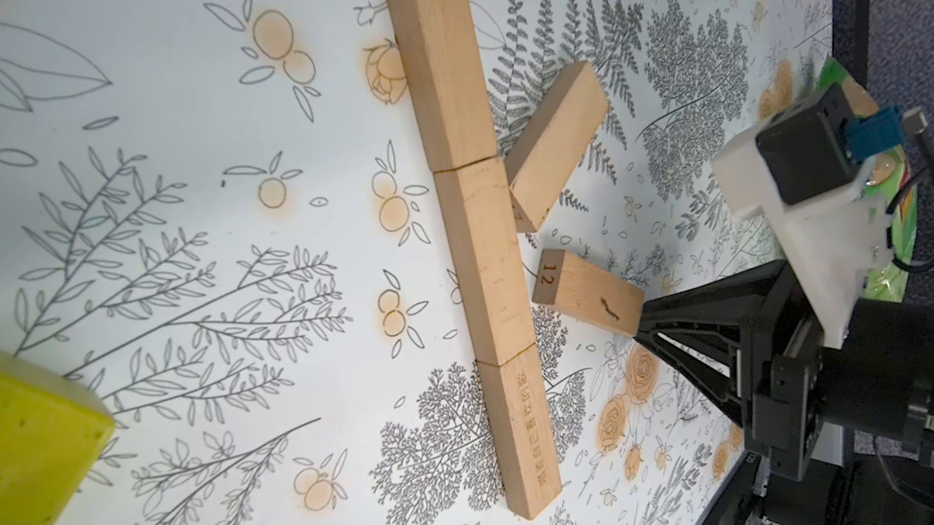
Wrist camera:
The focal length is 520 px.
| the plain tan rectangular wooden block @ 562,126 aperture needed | 2.8 cm |
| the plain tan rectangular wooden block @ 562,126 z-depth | 22.6 cm |
